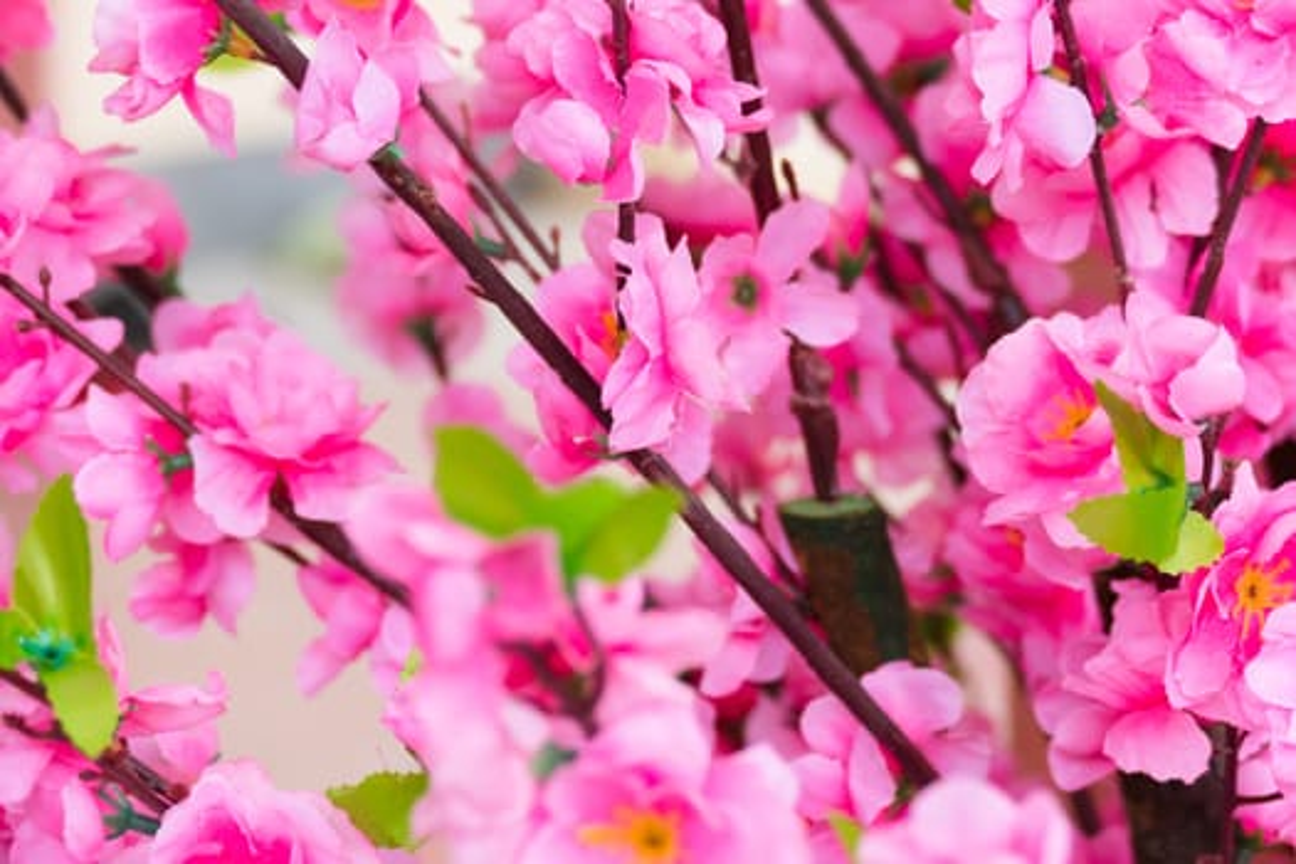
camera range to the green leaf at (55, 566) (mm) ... 585
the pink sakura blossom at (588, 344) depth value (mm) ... 607
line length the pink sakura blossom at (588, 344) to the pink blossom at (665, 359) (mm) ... 28
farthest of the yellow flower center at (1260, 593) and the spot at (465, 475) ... yellow flower center at (1260, 593)
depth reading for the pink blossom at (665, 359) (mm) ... 583
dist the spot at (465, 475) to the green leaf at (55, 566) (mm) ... 164
